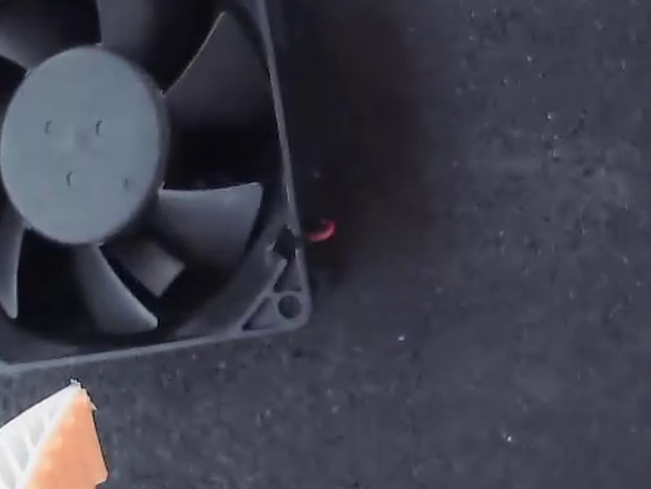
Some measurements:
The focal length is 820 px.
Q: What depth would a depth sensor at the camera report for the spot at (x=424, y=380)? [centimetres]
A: The spot at (x=424, y=380) sits about 19.6 centimetres away.
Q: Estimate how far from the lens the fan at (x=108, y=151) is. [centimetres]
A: The depth is 16.6 centimetres.
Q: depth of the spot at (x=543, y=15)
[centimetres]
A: I'd say 18.2 centimetres.
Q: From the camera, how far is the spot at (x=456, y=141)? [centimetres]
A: I'd say 18.8 centimetres.
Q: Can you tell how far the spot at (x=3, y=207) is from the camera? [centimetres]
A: That's 17.5 centimetres.
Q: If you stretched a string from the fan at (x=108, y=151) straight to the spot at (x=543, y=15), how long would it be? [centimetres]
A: approx 10.5 centimetres
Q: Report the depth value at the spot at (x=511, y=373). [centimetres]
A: Somewhere near 19.3 centimetres.
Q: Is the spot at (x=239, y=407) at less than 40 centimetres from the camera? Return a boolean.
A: True
